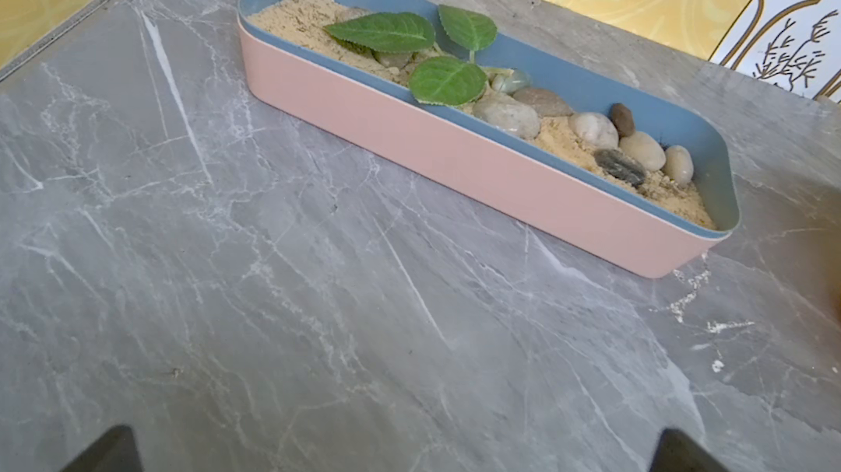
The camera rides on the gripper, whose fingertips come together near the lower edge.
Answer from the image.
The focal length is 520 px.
Estimate how much forward motion is left before the fingertips draw even with the planter tray at pixel [473, 158].
A) 6.5 inches B) 3.5 inches
A
Say whether the planter tray at pixel [473, 158] is left of the gripper.
A) Yes B) No
B
